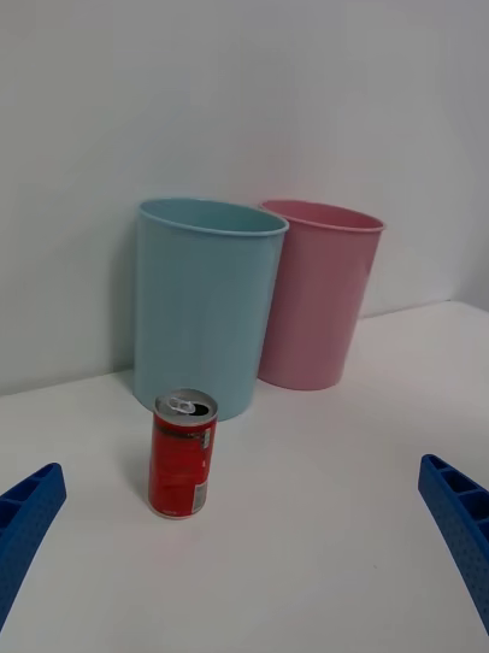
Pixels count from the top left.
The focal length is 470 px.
- Report the depth value at the pink bin at [317, 296]. Give it in centimetres. Round it. Just the number.
= 58
- I need the actual distance from the pink bin at [317, 296] to the can at [183, 457], not the on-screen one. Give it in centimetres. Round it. Just the number.
= 28
- I'd like to know the distance between the point at [263, 476] and the point at [40, 463]. Give it in centimetres. Round it. Just the number.
= 22
- Now find how far the light blue bin at [206, 309] is from the point at [314, 515]. Give it in centimetres. Round it. Just the number.
= 22
- Compute the norm of the vector from the point at [487, 241] to the point at [169, 270]. Give it in centimetres. Round it. Just the number.
= 84
